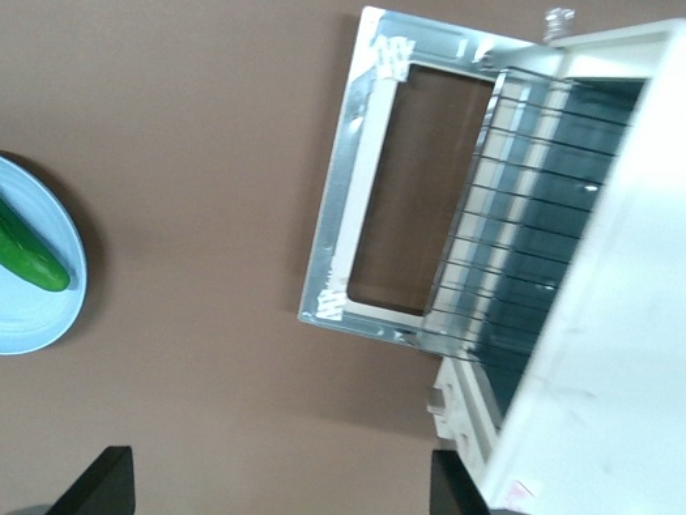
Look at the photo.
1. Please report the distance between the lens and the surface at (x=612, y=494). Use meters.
About 0.356 m.
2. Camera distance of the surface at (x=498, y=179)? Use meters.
About 0.466 m.
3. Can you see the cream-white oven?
Yes.
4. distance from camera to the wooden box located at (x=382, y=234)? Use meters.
I can't see the wooden box here.
